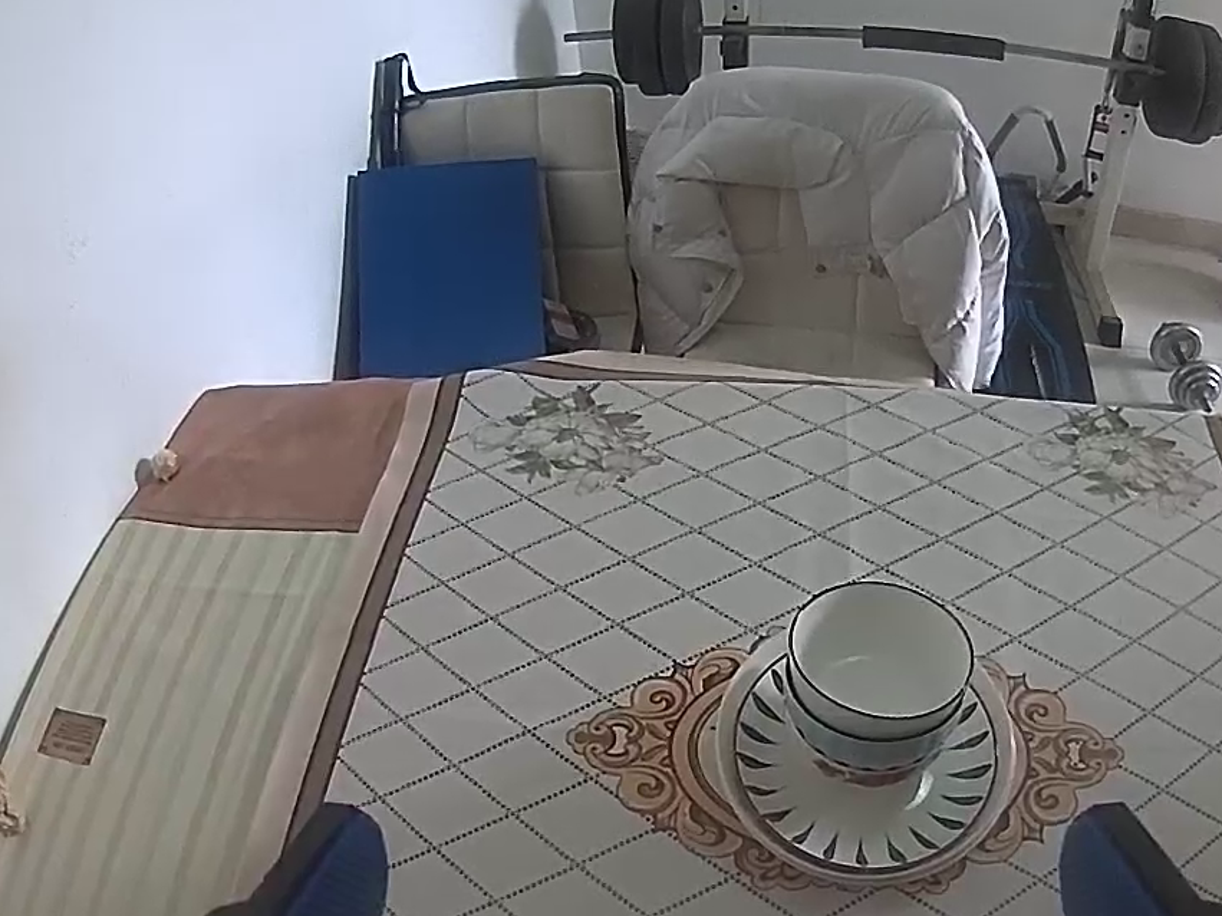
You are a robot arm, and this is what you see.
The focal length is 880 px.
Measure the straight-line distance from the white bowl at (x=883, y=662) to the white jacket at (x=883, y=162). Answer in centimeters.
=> 92.9 centimeters
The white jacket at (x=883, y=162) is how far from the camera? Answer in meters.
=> 1.176 meters
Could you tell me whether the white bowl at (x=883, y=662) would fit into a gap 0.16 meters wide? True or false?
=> True
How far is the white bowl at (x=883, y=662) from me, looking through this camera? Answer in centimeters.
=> 52.1 centimeters
